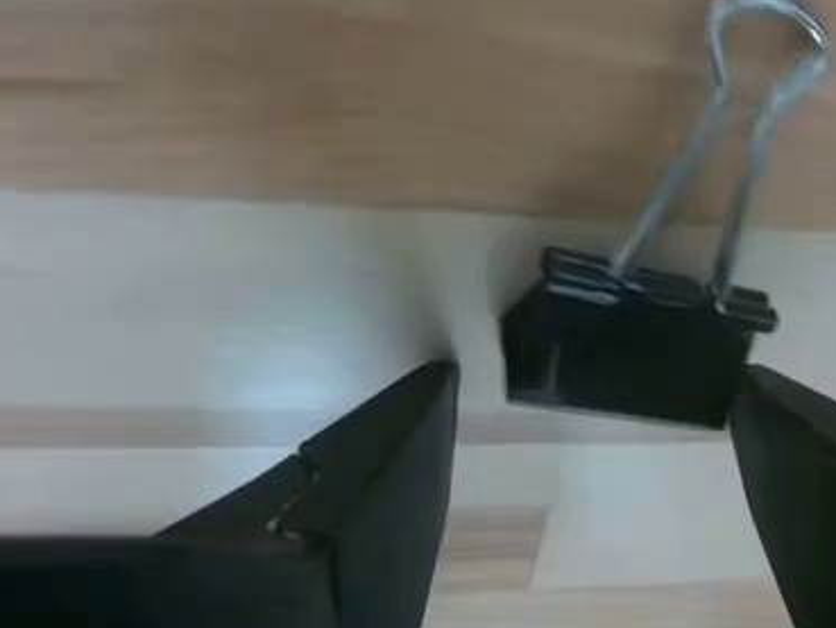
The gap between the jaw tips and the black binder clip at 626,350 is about 1 cm.
